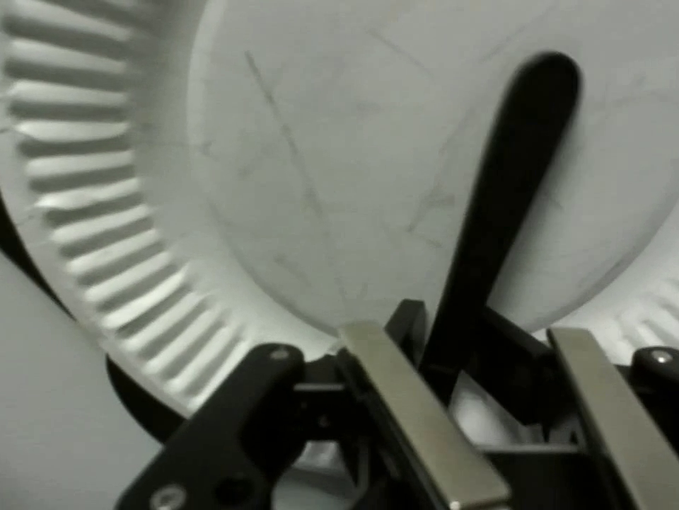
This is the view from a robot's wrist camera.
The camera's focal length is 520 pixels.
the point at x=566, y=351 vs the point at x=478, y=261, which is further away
The point at x=478, y=261
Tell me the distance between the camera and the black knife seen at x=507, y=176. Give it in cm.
13.4 centimeters
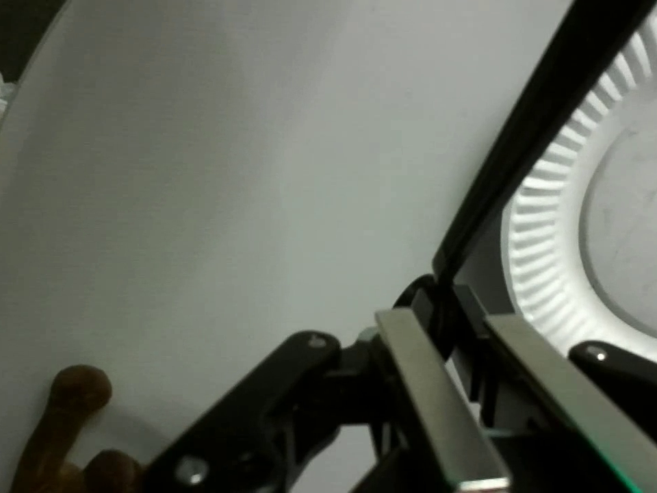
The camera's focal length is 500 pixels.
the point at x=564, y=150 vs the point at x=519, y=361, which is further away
The point at x=564, y=150
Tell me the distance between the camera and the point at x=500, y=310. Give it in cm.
26.6 centimeters
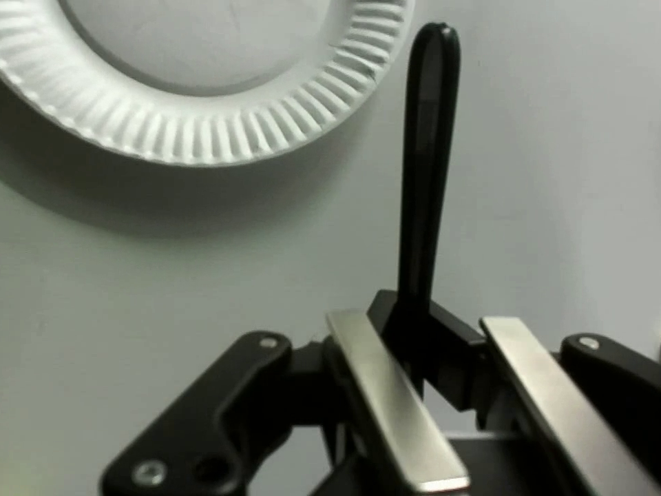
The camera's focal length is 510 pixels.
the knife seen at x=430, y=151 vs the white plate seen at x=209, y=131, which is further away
The white plate
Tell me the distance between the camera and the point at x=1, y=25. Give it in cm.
21.4 centimeters
